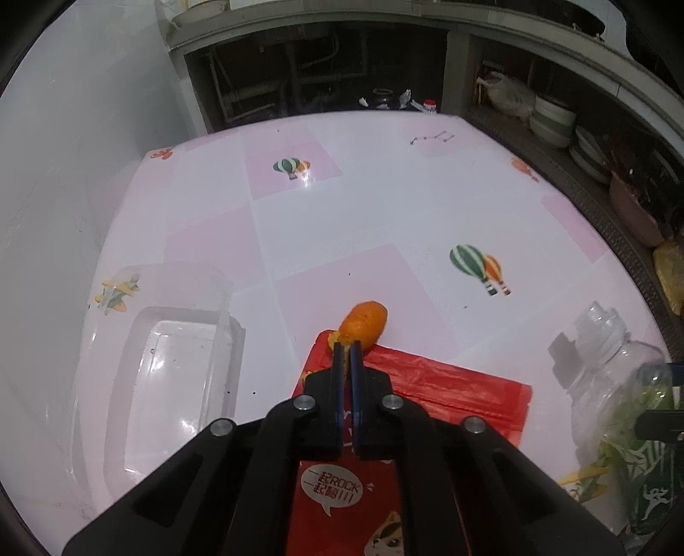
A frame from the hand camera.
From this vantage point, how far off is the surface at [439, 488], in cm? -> Somewhere near 3.9 centimeters.
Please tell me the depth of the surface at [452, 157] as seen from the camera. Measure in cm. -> 27.3 centimeters or so.
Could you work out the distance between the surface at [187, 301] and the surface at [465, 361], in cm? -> About 19.9 centimeters, straight-line.
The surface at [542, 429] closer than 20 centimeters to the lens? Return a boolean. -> True
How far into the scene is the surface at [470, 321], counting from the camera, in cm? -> Estimated at 15.9 centimeters.
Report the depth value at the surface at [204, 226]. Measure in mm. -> Roughly 220 millimeters.
